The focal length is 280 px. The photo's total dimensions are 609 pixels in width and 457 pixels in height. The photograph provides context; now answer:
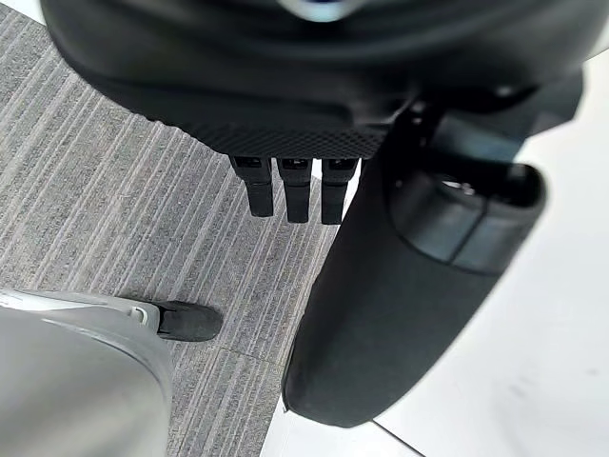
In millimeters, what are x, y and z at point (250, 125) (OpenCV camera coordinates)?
(-15, -25, 61)

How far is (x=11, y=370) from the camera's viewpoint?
4.45 inches

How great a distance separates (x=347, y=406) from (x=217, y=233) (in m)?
0.555

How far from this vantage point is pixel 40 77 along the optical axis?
19.29 inches

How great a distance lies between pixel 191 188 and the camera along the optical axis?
1.870 feet

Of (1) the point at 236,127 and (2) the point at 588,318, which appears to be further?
(2) the point at 588,318

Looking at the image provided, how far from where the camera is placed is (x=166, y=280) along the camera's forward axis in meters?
0.533

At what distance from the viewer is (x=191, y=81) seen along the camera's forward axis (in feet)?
0.157

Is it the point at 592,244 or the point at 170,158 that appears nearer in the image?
the point at 592,244

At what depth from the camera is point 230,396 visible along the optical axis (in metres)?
0.549

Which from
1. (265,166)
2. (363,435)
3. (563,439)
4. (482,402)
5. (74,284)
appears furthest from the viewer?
(74,284)

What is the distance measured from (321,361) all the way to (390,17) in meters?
0.063

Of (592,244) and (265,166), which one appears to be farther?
(592,244)

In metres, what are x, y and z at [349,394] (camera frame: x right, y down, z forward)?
(0.007, 0.036, 0.067)

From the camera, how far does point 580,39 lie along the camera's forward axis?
4.1 cm

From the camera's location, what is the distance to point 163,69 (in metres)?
0.046

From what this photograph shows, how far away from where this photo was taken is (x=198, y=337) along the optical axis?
529 millimetres

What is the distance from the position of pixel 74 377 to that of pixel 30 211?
0.515 meters

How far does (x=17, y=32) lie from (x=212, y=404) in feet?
2.526

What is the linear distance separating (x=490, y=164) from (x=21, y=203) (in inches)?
26.55

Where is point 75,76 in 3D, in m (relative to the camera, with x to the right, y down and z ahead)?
(-0.449, -0.305, 0.512)

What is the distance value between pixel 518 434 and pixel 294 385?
0.230 m

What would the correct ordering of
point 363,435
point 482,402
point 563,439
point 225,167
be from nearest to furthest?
point 563,439
point 482,402
point 363,435
point 225,167
